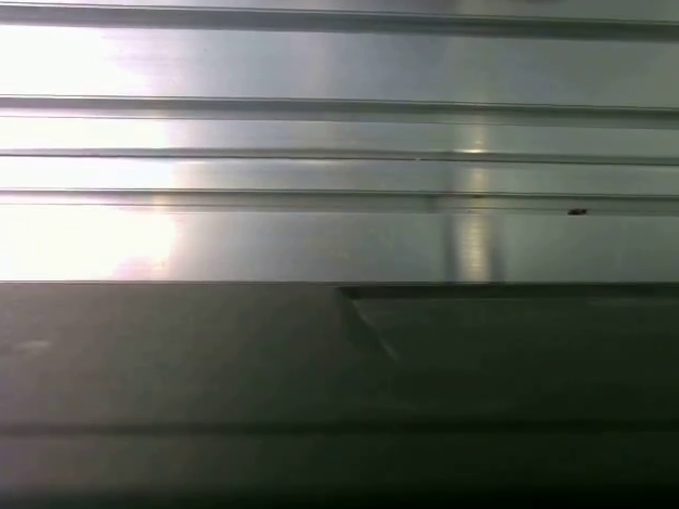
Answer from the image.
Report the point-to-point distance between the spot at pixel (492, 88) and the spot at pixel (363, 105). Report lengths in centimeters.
5.9 cm.
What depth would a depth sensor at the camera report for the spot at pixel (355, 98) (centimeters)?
19.1 cm.
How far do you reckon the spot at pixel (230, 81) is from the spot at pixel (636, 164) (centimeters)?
19.0 cm.
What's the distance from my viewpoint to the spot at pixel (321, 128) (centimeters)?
19.2 cm.
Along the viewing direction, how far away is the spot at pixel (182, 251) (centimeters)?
19.6 cm.
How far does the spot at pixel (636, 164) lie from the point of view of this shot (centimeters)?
19.9 cm.
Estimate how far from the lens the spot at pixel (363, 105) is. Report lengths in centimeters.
19.2 cm.
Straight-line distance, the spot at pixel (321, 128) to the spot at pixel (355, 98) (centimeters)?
2.0 cm.
